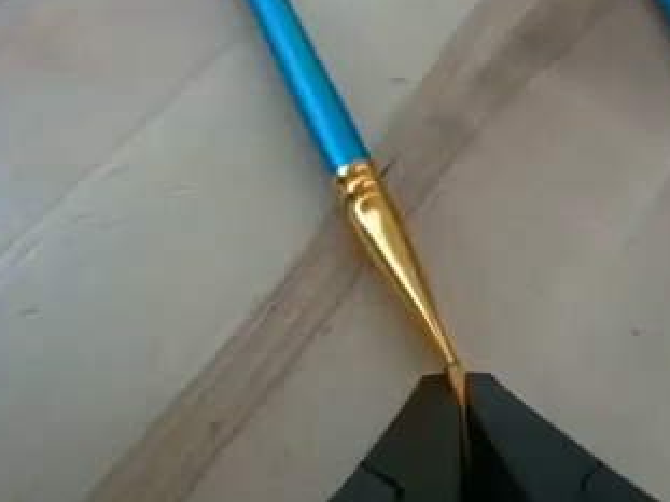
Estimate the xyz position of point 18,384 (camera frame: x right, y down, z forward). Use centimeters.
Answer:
(-4.3, 1.9, 9.9)

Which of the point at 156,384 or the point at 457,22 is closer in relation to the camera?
the point at 156,384

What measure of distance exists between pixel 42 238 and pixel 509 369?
0.236 ft

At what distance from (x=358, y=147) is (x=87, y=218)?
0.043 metres

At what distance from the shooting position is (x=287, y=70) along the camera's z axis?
114mm

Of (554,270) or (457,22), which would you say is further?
(457,22)

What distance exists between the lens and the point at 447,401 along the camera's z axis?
0.093 m

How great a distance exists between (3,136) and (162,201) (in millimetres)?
30

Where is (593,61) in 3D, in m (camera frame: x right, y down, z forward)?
(0.045, -0.033, 0.118)

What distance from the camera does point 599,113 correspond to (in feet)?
0.372

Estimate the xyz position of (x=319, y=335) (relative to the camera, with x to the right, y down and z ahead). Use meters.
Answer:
(-0.002, 0.012, 0.100)

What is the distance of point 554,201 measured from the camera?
4.21 inches

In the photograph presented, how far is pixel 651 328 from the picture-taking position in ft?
0.318

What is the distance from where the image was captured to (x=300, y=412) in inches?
3.74

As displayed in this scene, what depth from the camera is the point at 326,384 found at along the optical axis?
0.097 metres

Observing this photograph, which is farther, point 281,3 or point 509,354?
point 281,3

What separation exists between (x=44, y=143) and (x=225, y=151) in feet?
0.096

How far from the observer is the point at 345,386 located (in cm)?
9.6

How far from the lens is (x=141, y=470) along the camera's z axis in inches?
3.65

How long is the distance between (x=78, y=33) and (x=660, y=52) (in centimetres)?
10.1
